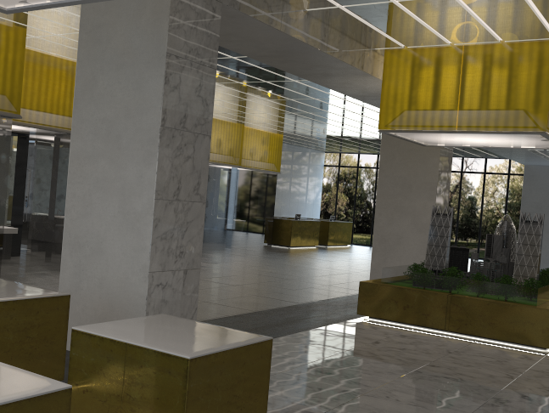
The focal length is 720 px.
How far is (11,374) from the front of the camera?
4.67 meters

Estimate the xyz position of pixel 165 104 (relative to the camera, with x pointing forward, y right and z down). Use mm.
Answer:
(9907, -1443, -1401)

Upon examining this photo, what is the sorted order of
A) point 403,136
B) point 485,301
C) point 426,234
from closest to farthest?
point 485,301 → point 403,136 → point 426,234

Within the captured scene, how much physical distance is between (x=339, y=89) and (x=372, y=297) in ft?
17.6

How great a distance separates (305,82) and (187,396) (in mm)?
16689

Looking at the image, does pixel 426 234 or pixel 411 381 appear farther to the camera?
pixel 426 234

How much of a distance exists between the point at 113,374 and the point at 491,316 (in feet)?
37.1

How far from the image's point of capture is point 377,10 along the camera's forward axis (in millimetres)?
13506

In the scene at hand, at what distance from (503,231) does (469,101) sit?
16.9 ft

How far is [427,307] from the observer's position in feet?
54.8

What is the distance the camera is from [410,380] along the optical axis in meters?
11.7

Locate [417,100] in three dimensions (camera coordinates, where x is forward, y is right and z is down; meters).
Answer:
(16.53, 2.86, -2.22)

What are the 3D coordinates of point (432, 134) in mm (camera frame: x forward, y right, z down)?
(17051, 3225, -1546)

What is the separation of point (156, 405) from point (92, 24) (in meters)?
6.33

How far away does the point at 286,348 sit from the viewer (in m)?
12.8

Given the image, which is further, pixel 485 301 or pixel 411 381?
pixel 485 301

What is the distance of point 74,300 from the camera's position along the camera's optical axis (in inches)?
409

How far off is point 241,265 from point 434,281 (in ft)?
36.4

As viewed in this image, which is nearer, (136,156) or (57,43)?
(136,156)

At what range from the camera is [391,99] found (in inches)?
660

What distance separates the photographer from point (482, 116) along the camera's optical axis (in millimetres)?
16007

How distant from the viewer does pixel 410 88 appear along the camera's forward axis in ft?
54.4

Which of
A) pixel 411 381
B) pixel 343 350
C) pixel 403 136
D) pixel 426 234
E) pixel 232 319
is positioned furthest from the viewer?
pixel 426 234
